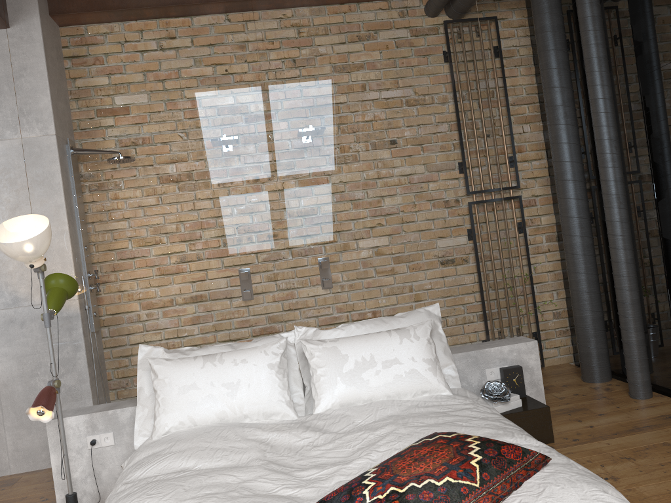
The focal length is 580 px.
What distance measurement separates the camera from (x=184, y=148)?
136 inches

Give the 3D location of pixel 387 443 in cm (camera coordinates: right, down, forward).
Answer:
(20, 75, 228)

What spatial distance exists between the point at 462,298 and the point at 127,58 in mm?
2484

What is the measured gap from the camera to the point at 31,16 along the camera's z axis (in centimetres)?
335

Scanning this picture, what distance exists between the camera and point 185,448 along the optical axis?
8.34 ft

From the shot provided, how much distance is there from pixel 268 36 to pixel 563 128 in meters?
2.17

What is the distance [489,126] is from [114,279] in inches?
97.4

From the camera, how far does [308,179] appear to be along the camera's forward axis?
3533mm

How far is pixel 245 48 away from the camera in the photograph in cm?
350

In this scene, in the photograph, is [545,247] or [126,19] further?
[545,247]

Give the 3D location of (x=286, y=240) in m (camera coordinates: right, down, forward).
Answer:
(-0.29, -0.07, 3.51)

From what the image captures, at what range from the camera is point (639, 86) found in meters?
3.62

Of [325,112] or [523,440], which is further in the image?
[325,112]

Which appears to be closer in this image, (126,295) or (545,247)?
(126,295)

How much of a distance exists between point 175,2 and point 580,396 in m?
3.59

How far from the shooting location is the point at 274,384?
9.49ft

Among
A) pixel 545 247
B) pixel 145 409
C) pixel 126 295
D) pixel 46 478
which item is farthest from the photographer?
pixel 545 247

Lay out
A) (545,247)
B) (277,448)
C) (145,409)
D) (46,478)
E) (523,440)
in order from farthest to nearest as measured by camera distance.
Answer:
(545,247)
(46,478)
(145,409)
(277,448)
(523,440)

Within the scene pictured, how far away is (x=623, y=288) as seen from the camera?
12.0 feet

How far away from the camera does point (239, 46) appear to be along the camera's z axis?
3493 millimetres

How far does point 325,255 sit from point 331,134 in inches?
29.1

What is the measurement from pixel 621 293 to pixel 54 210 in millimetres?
3486

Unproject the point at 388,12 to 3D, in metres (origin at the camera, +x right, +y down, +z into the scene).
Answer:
(0.33, -1.49, 3.61)
